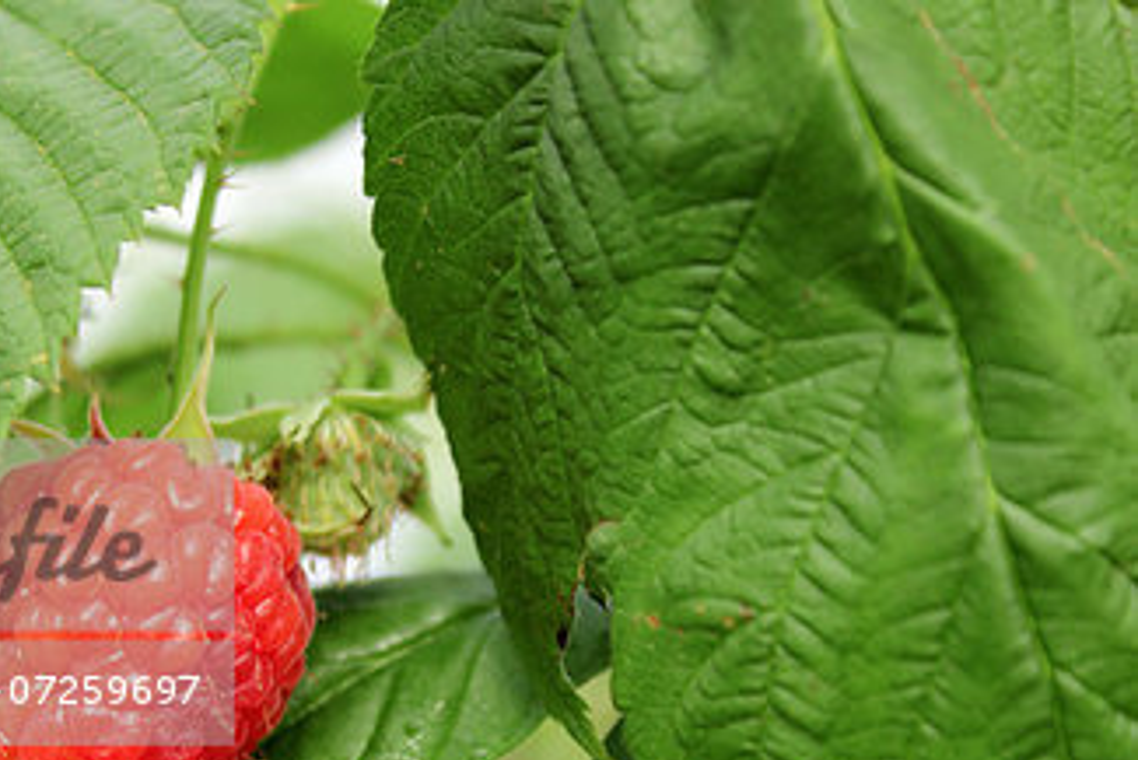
grip width for the unripe green raspberry at (x=341, y=478) = 10 mm
camera-to-unripe green raspberry at (x=341, y=478) distance = 161 mm
